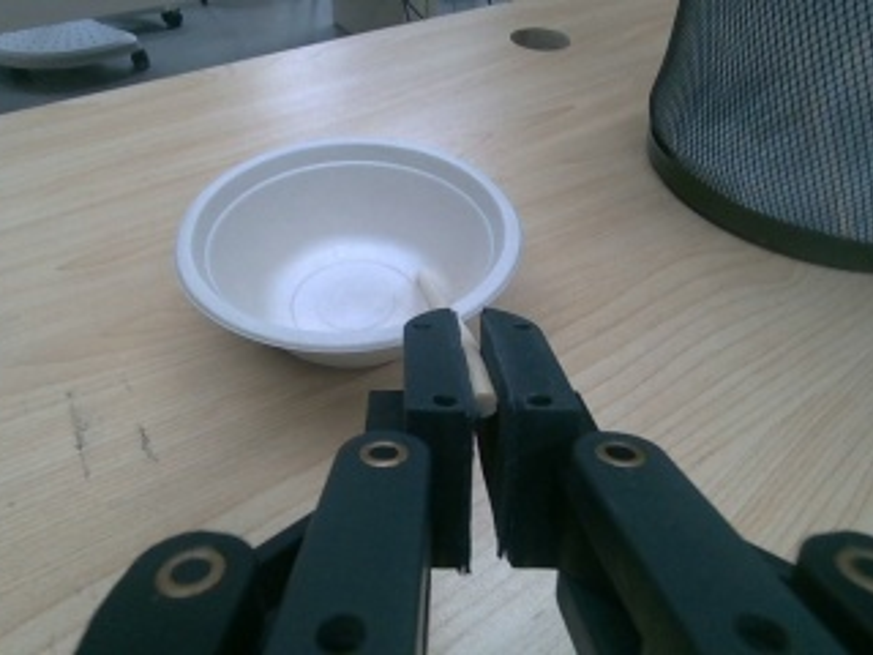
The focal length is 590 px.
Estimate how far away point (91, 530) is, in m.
0.189
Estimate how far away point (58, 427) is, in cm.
21.5
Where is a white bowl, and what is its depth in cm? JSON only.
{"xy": [320, 227], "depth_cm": 26.4}
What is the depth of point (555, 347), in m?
0.247
